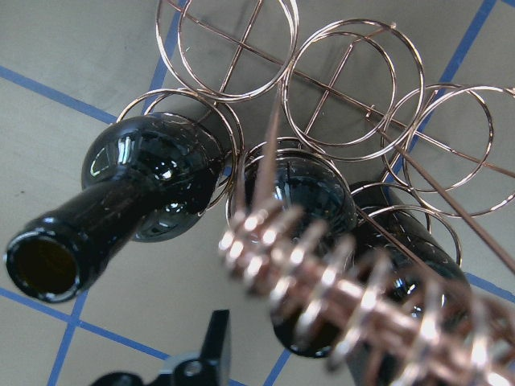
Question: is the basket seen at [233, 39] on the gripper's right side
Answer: No.

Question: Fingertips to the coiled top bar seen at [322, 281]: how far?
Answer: ~6 cm.

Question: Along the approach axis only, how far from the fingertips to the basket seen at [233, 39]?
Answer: ~19 cm.

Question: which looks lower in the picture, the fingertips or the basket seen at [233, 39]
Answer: The fingertips.

